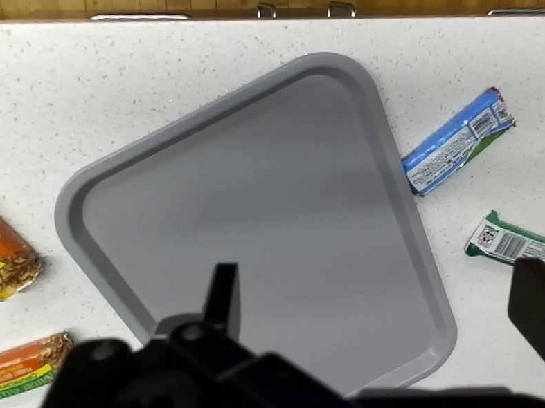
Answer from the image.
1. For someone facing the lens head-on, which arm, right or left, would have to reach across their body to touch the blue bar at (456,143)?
Right.
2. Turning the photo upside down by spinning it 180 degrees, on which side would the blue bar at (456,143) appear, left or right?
Left.
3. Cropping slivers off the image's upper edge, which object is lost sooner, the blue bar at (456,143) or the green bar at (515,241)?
The blue bar.
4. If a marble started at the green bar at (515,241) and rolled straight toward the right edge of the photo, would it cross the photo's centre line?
No.
